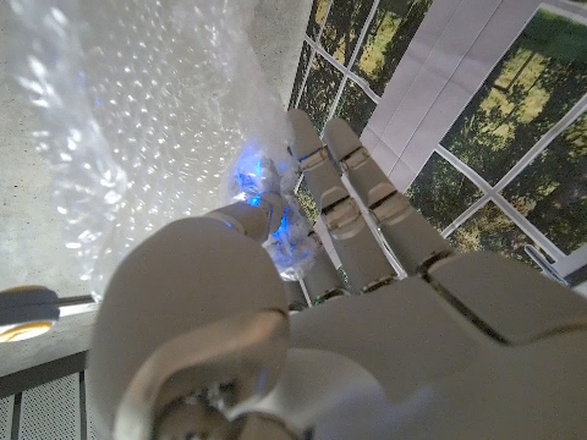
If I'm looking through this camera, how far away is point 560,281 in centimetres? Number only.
35.8

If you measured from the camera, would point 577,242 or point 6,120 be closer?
point 577,242

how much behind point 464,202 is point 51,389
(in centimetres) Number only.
59.9

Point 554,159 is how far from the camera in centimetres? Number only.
36.7

